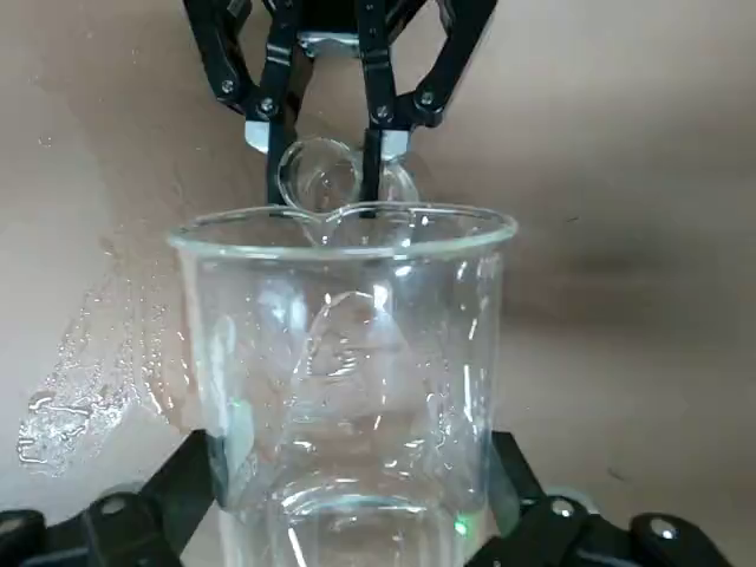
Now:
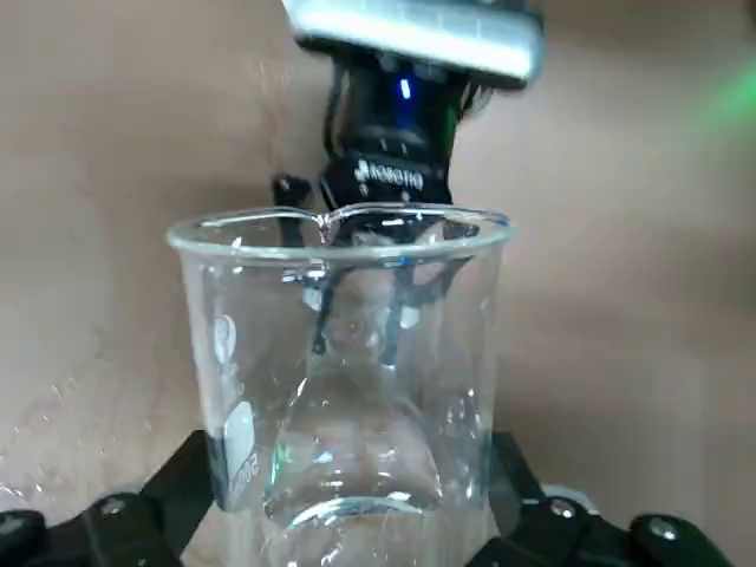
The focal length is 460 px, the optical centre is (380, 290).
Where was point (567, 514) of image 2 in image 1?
on the gripper
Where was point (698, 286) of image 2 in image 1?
out of view
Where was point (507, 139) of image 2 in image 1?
out of view
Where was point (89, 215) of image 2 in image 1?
[70, 124]
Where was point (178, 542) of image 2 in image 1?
on the gripper
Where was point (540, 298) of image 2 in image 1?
[626, 139]
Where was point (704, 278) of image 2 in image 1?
out of view
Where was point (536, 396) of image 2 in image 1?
[625, 264]
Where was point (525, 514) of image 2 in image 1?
on the gripper
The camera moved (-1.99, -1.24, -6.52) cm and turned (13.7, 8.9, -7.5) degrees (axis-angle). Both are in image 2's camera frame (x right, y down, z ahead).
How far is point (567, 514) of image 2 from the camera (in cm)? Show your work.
In image 1: it moves with the camera, so can't triangulate
Depth by eye: about 9.3 cm
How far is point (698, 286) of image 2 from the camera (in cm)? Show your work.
In image 1: out of view, so can't triangulate
Depth by eye: about 46.7 cm
